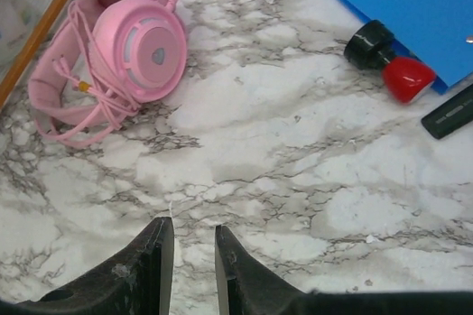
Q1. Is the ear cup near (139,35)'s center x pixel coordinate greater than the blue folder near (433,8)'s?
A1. no

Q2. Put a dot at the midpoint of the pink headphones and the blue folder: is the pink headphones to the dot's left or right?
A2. left

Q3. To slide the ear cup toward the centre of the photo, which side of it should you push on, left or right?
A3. left

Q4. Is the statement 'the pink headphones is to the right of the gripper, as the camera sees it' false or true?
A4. false

